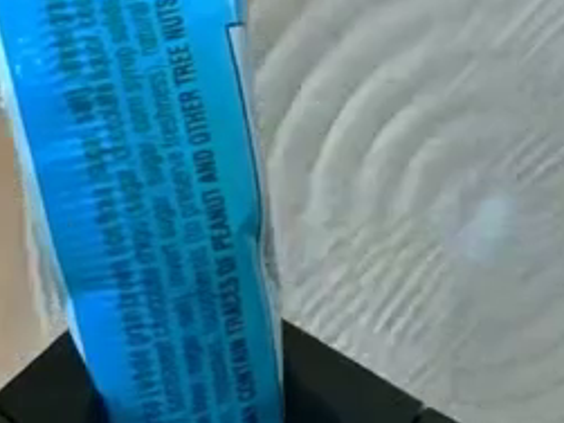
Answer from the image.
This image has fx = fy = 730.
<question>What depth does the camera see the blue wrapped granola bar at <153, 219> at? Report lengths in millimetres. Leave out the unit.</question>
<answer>73</answer>
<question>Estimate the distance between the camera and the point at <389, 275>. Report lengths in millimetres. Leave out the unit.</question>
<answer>167</answer>
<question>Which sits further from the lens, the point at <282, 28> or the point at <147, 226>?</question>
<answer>point at <282, 28></answer>
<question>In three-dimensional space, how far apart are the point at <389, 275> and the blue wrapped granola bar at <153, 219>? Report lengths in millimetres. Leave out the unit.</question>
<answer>101</answer>
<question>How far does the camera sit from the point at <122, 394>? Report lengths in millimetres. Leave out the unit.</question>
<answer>75</answer>
